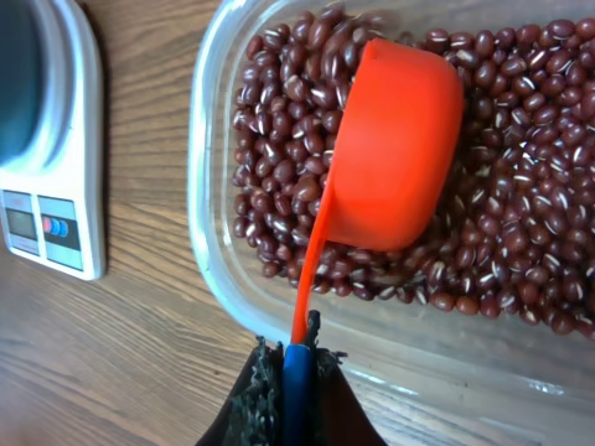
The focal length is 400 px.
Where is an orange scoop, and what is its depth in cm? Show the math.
Location: (402, 115)
Endpoints: (325, 188), (431, 216)
Size in pixels = √((431 − 325)² + (216 − 188)²) = 110 px
Actual size ≈ 2.9 cm
Depth = focal length × actual size ÷ size in pixels = 400 × 2.9 ÷ 110 = 10.5 cm
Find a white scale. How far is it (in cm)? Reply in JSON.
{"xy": [50, 180], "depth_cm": 31.0}
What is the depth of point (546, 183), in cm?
11.5
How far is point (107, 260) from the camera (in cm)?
31.3
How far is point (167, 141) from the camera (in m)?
0.263
